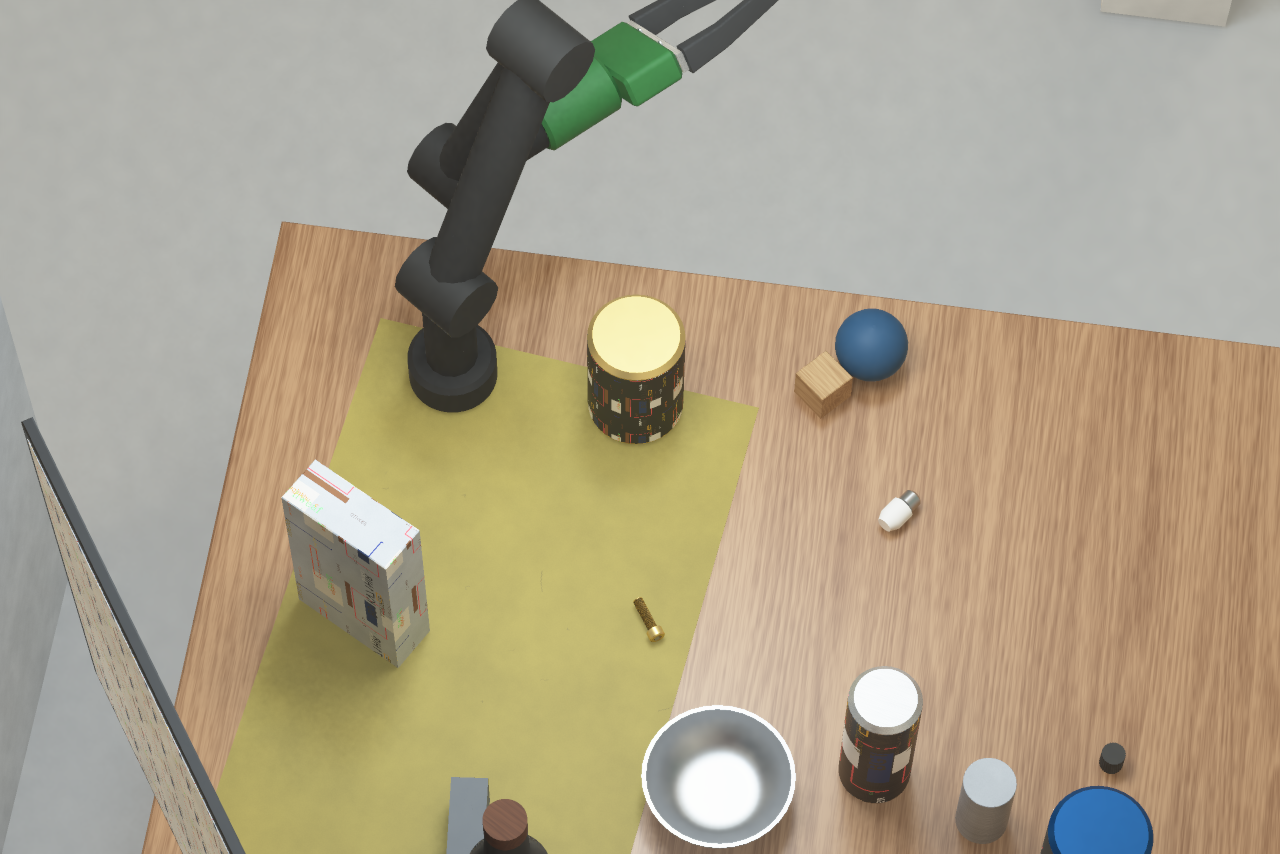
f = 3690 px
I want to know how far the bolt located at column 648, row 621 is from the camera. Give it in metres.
Roughly 2.77 m.
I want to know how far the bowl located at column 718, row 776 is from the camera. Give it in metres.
Roughly 2.71 m.
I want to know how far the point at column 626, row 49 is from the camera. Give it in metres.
Roughly 2.81 m.
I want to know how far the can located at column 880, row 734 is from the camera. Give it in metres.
Roughly 2.60 m.
